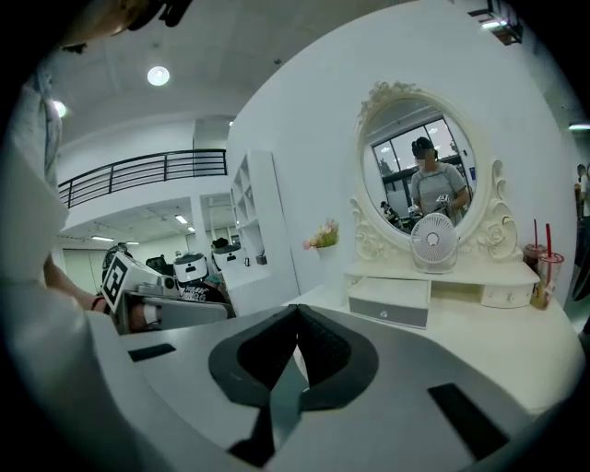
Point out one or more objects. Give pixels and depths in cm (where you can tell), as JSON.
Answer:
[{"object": "drawer", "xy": [388, 301], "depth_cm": 32.5}, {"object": "cup", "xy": [539, 268]}]

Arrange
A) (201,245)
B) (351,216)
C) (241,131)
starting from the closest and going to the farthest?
(351,216), (241,131), (201,245)

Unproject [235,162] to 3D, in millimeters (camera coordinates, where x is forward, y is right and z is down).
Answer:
(2275, -1133, -1391)

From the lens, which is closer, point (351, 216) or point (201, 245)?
point (351, 216)

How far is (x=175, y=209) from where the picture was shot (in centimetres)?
332.6

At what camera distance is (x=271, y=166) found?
123.4 centimetres

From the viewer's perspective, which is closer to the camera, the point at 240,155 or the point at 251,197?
the point at 251,197

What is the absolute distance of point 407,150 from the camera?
416 millimetres

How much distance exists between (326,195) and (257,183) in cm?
67.6

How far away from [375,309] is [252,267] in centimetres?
146.2

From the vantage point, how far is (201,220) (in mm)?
2696

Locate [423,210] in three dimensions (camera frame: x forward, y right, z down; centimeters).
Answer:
(42.1, 48.9, -10.4)

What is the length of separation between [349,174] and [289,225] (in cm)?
69.5

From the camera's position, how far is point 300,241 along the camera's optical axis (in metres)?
1.113

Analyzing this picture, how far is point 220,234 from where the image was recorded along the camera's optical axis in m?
4.424

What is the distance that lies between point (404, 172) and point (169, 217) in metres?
5.302

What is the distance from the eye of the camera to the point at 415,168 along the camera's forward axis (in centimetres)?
41.4

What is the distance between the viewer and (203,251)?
264.8 cm
